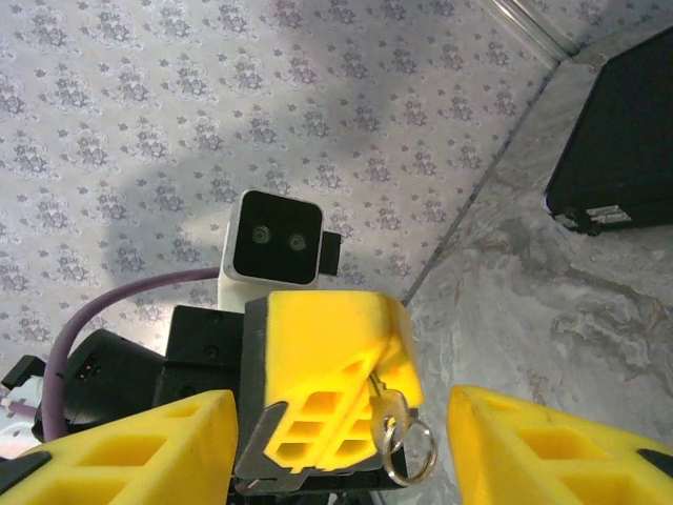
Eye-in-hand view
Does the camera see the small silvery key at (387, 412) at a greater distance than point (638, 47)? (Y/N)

N

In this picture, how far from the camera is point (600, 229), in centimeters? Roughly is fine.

40 centimeters

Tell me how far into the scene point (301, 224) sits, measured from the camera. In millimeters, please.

202 millimeters

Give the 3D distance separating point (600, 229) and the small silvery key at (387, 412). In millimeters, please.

382 millimeters

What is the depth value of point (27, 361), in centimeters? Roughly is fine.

38 centimeters

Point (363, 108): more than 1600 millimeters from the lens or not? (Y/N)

N

